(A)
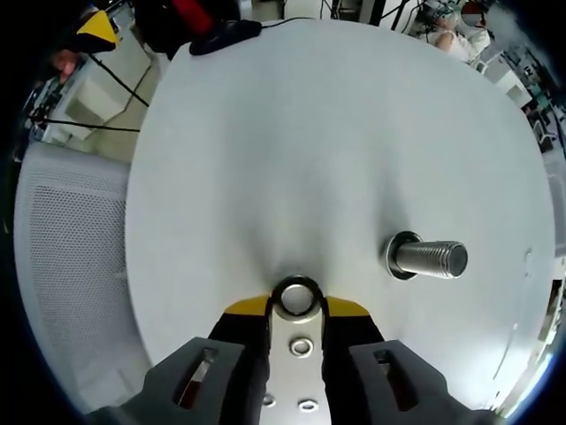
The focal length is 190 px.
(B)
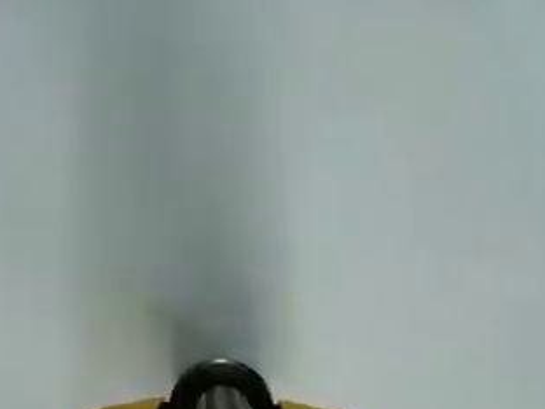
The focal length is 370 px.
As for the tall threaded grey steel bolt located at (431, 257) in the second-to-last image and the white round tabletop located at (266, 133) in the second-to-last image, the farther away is the white round tabletop.
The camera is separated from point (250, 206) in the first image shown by 135 millimeters.
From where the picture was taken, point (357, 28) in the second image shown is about 198 millimeters away.
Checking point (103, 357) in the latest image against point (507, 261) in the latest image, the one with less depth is point (103, 357) in the latest image.
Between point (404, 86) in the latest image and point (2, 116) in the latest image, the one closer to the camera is point (2, 116) in the latest image.
